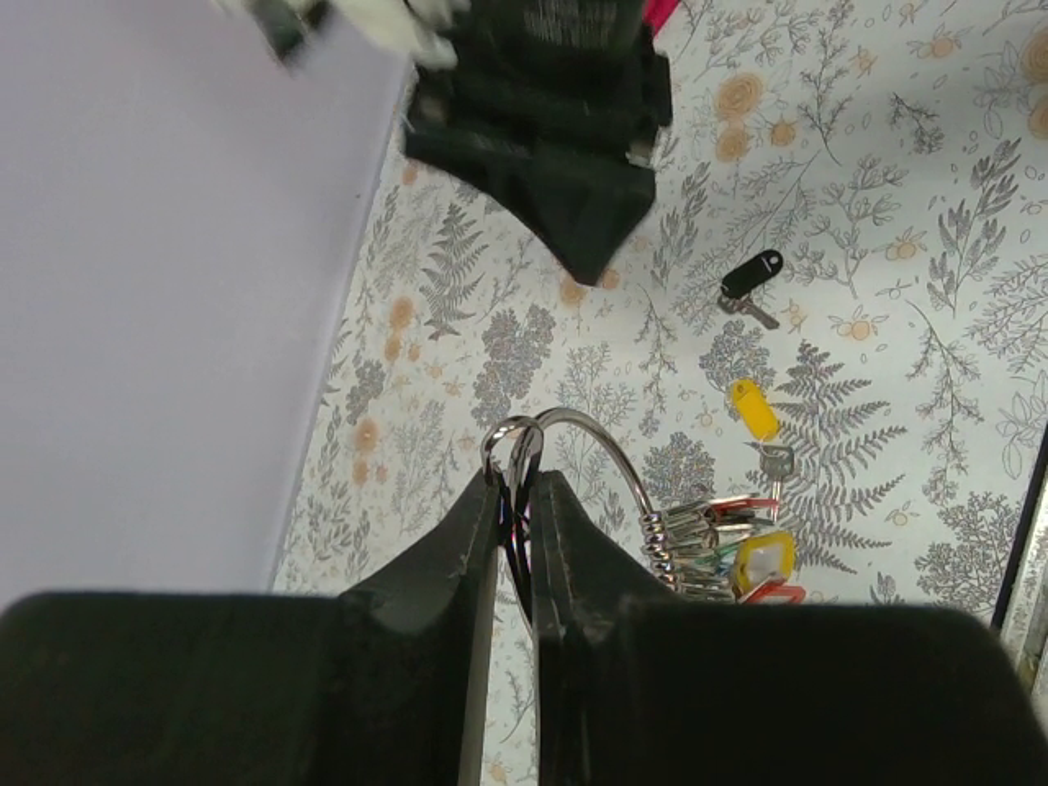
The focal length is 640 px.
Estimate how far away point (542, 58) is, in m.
0.222
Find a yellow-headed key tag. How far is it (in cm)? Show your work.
Position in the image: (747, 397)
Endpoints: (737, 381), (771, 438)
Span in pixels = √((771 - 737)² + (438 - 381)²) = 66 px
True span ≈ 4.9 cm
Depth = focal length · true span / span in pixels = 640 · 4.9 / 66 = 47.5 cm
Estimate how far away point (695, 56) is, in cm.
53.7
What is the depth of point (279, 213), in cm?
75.1
